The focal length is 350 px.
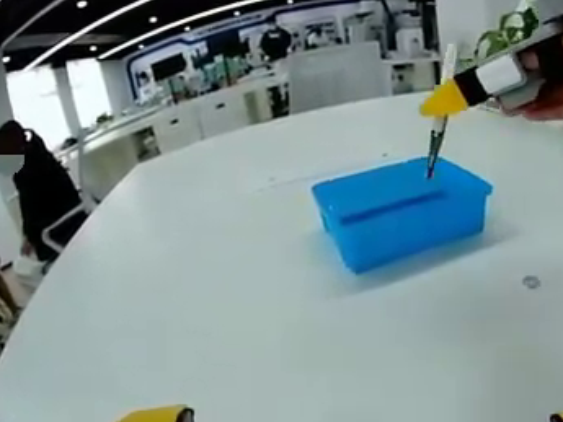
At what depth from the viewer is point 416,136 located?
65.1 cm

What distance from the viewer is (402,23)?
491.2cm

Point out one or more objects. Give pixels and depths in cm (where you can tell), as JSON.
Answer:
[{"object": "container", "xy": [403, 214]}, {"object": "washer", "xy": [534, 285], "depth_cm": 23.8}]

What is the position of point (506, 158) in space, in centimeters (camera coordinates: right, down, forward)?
(36.0, -9.5, 47.3)

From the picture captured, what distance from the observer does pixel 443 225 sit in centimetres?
31.4

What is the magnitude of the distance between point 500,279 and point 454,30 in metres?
3.621

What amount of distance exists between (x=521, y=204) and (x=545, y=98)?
201 mm

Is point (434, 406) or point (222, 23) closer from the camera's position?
point (434, 406)

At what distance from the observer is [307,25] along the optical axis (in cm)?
512.2

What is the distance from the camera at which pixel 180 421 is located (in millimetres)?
88

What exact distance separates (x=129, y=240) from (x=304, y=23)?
555.3 centimetres

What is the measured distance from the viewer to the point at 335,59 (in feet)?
5.414

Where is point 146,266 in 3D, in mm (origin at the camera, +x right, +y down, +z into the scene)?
(-197, 72, 465)

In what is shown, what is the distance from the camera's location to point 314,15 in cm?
507.5

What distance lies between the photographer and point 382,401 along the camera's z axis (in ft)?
0.652

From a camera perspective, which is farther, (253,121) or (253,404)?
(253,121)

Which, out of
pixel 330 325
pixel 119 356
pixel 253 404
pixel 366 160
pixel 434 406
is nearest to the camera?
pixel 434 406

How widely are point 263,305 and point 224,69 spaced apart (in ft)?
18.006
